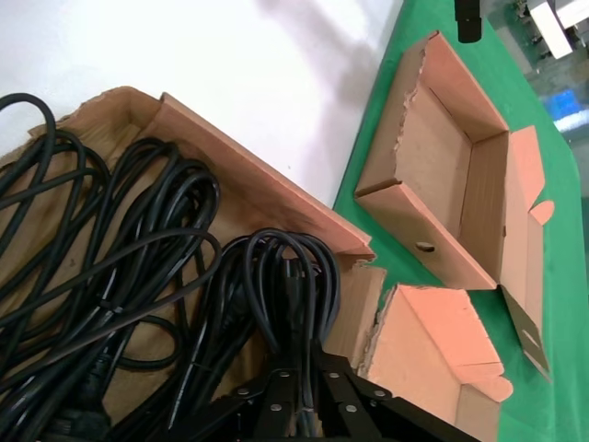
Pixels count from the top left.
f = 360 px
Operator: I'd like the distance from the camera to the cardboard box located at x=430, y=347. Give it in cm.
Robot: 32.8cm
